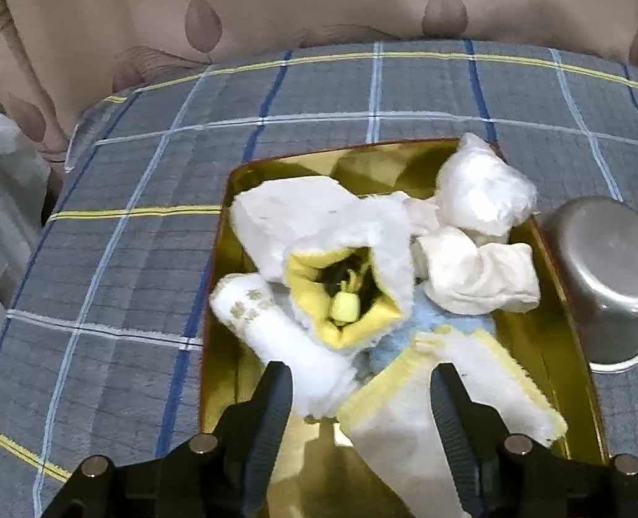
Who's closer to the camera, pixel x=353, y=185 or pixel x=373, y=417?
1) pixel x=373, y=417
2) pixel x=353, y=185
1)
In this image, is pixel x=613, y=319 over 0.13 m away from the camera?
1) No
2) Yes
2)
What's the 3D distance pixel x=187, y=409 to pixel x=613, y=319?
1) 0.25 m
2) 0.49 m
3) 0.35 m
1)
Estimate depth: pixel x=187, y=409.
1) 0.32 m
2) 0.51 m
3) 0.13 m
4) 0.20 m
4)
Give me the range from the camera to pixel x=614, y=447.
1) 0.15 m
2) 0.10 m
1)
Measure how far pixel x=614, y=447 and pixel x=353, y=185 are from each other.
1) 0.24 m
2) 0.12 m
1)
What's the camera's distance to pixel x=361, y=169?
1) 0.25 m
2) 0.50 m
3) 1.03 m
1)
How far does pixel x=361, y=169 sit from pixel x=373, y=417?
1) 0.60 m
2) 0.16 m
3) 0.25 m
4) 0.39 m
2)
